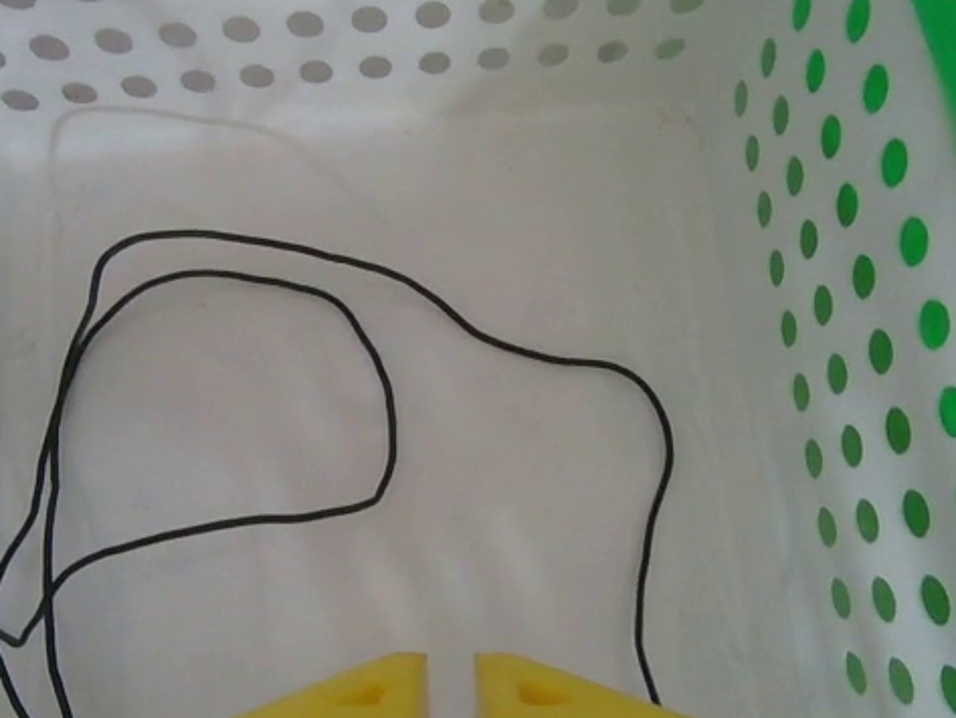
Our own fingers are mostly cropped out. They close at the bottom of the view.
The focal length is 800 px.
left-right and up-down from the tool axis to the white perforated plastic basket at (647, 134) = Right by 5 cm, then up by 4 cm.
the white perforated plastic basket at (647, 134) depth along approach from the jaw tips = 15 cm.
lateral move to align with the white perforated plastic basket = Right by 5 cm.
